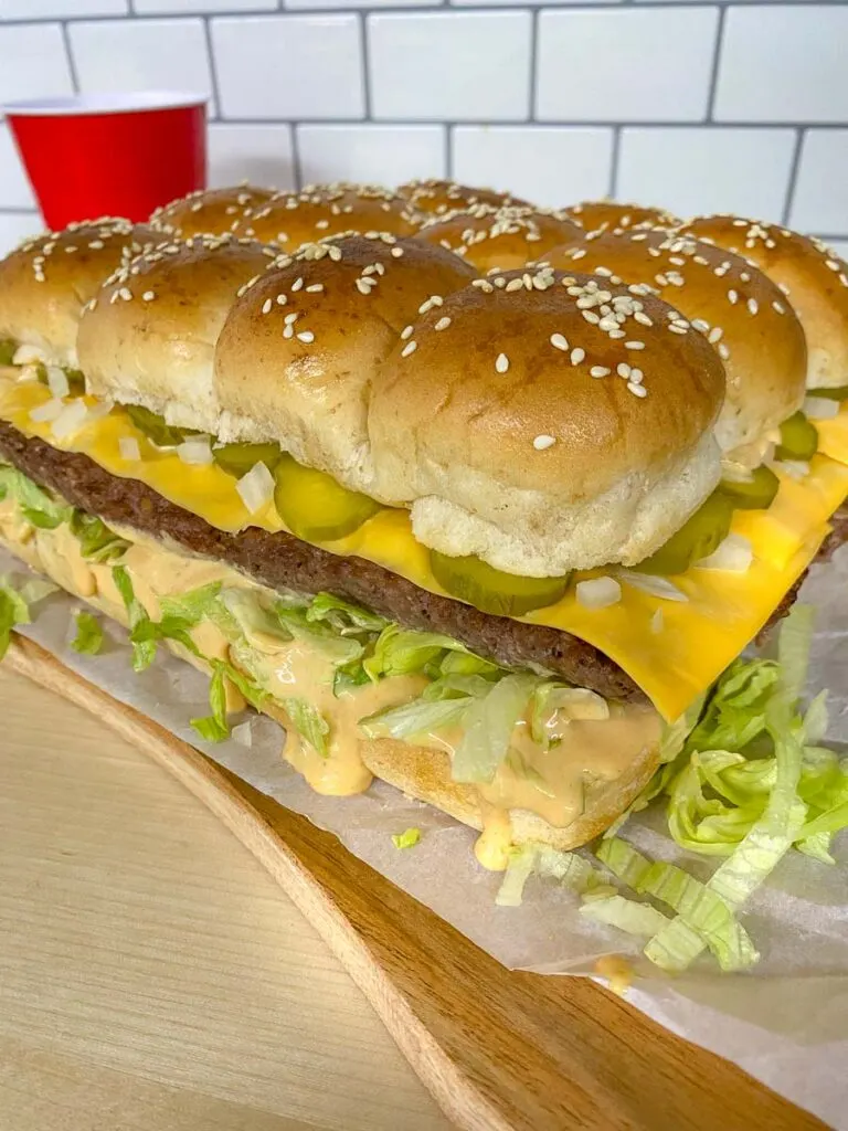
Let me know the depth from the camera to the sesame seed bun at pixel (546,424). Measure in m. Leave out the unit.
0.221
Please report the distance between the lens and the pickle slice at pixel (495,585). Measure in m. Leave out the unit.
0.233
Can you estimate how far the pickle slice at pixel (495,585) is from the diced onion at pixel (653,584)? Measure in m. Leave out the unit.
0.030
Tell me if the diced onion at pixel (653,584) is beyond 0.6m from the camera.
No
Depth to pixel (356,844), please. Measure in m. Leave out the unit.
0.256
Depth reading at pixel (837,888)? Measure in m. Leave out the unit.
0.240
